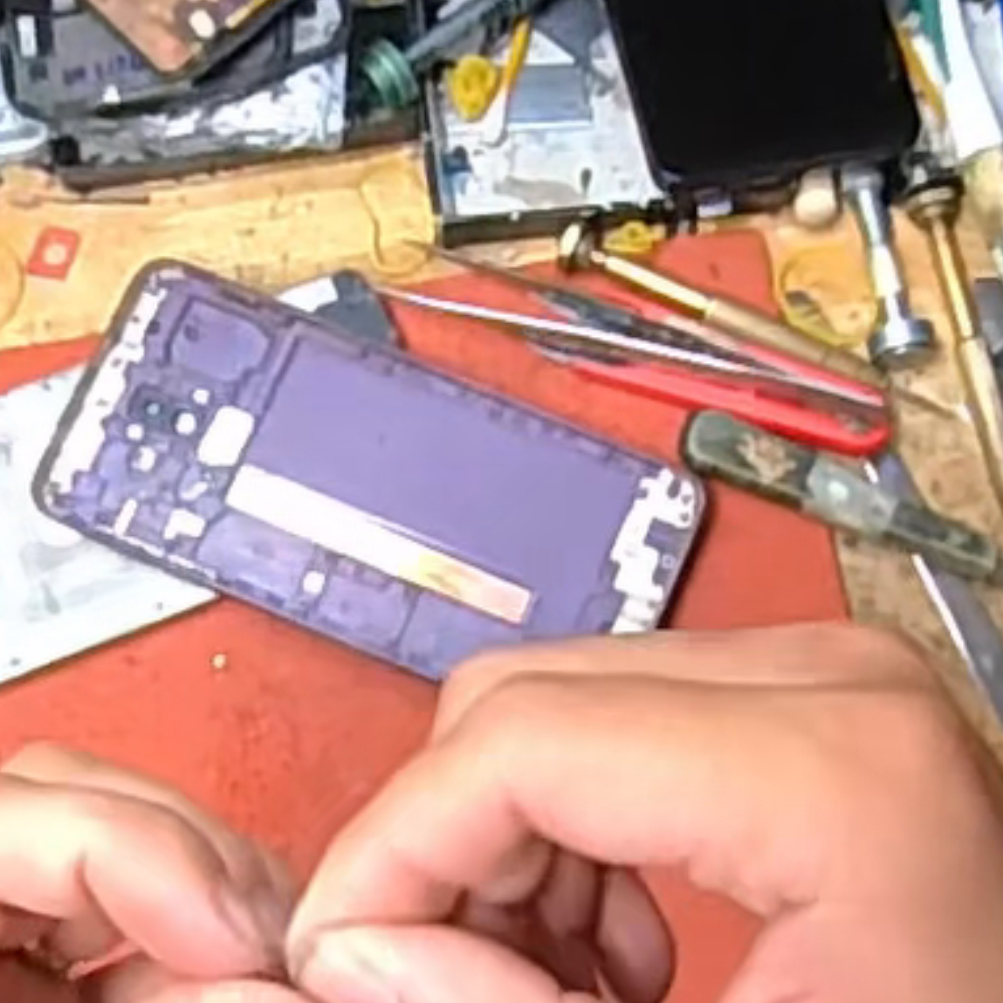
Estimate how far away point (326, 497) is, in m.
0.405
